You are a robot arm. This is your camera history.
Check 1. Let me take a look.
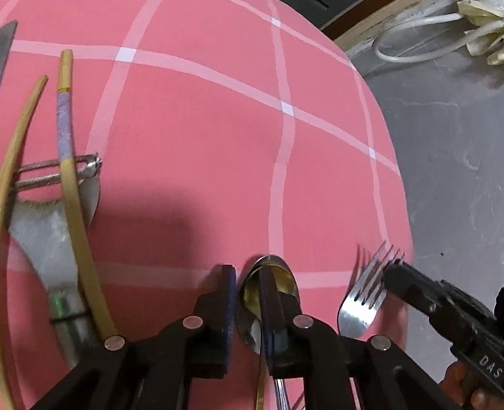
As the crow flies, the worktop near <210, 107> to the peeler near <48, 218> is 9.6 centimeters.
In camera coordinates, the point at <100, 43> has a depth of 9.7 centimeters.
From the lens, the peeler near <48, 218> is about 7.9 centimeters away.
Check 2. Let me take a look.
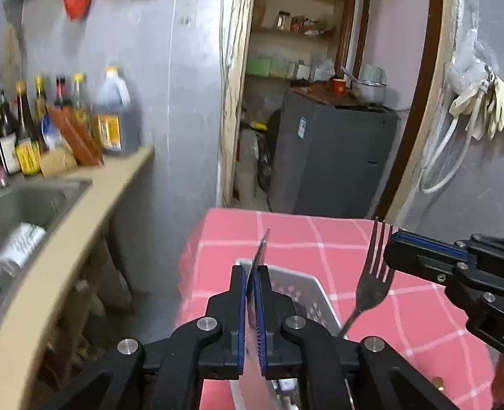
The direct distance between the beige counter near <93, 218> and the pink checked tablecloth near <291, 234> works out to 37.6 centimeters.
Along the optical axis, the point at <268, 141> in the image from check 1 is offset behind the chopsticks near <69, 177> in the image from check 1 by 6.2 centimeters.
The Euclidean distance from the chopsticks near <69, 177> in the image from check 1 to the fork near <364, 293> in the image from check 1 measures 18.0 centimeters.
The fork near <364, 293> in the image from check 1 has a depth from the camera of 15.3 centimeters.
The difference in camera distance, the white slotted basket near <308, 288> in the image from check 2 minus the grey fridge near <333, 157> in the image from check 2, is -96.3 centimeters.
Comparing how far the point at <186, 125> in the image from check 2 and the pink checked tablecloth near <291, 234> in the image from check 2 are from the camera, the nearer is the pink checked tablecloth near <291, 234> in the image from check 2.
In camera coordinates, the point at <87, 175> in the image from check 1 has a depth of 9.2 centimeters.
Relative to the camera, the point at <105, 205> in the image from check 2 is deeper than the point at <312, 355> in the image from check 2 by 39.5 centimeters.
